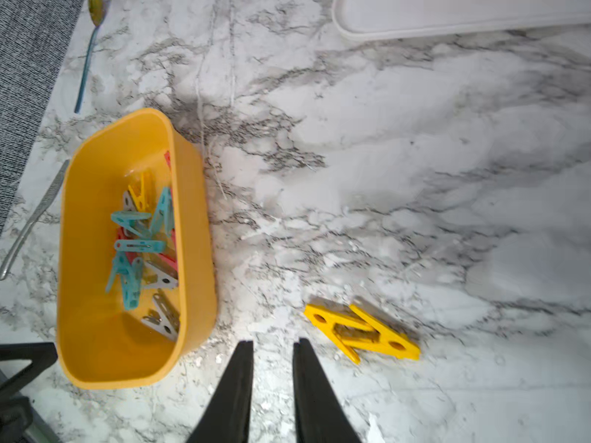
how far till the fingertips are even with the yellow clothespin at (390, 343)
6.7 centimeters
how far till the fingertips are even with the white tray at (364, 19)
24.4 centimeters
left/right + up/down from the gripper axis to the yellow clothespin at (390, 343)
Right by 9.0 centimeters and down by 7.9 centimeters
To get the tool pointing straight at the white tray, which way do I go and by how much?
Right by 9.0 centimeters and up by 14.1 centimeters
